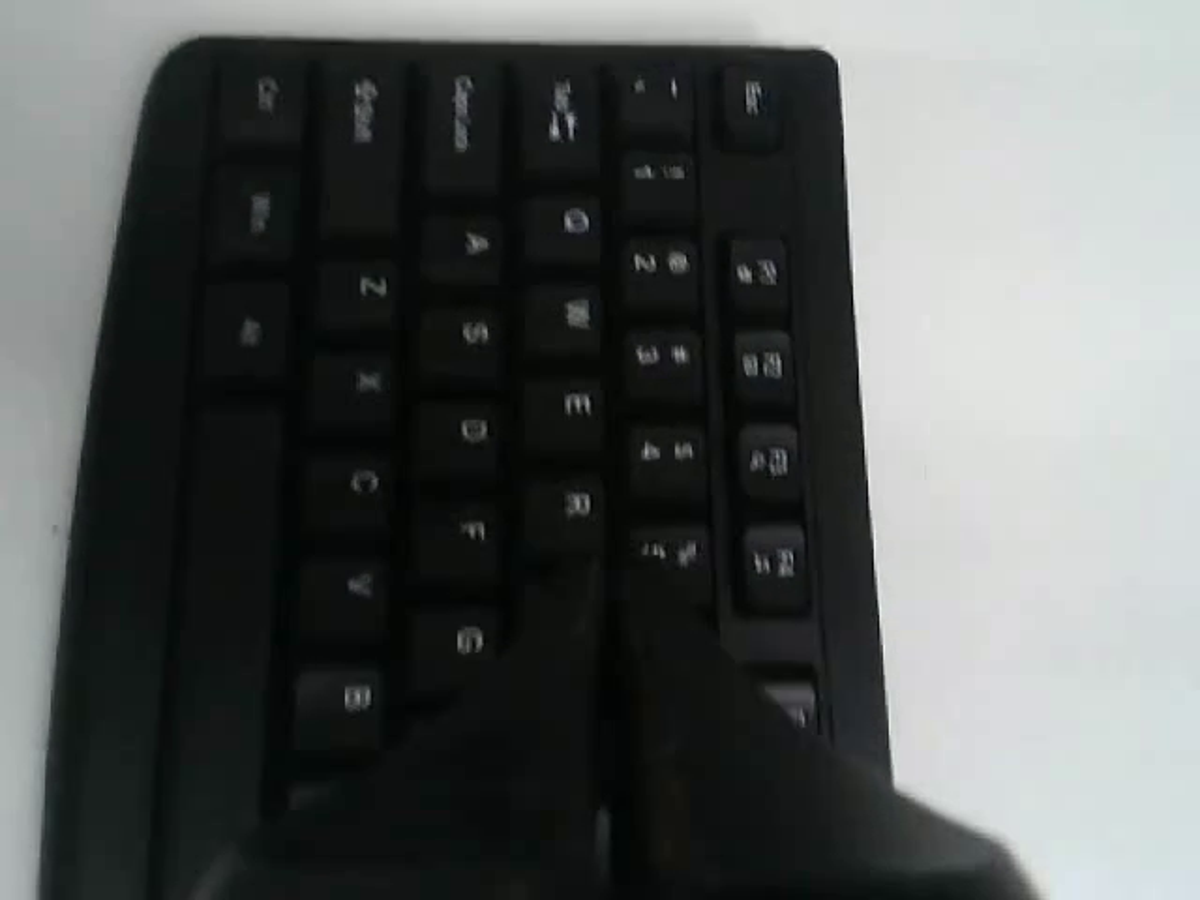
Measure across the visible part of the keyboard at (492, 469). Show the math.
Real span ~ 14.3 cm
Edge pixels: (81, 469), (863, 469)
Apparent span = 863 - 81 = 782 px
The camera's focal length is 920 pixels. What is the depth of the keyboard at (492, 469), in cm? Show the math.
Depth = focal length * real span / apparent span = 920 * 14.3 / 782 = 16.8 cm
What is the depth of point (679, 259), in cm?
17.6
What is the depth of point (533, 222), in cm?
17.6
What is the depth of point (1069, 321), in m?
0.205
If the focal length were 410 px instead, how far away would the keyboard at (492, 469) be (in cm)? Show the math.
Depth = focal length * real span / apparent span = 410 * 14.3 / 782 = 7.5 cm
